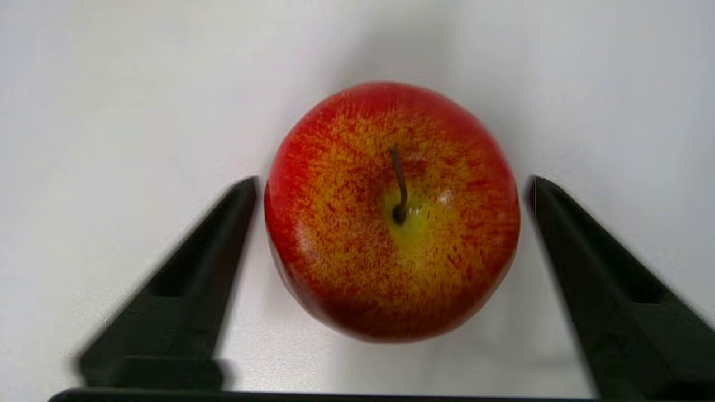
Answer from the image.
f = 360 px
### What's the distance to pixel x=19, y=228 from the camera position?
Roughly 145 mm from the viewpoint.

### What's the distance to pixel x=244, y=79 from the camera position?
Roughly 174 mm from the viewpoint.

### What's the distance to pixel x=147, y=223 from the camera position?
Roughly 153 mm from the viewpoint.

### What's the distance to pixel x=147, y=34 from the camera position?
Roughly 172 mm from the viewpoint.

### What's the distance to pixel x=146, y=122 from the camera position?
Roughly 163 mm from the viewpoint.

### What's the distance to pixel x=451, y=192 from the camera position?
Roughly 98 mm from the viewpoint.

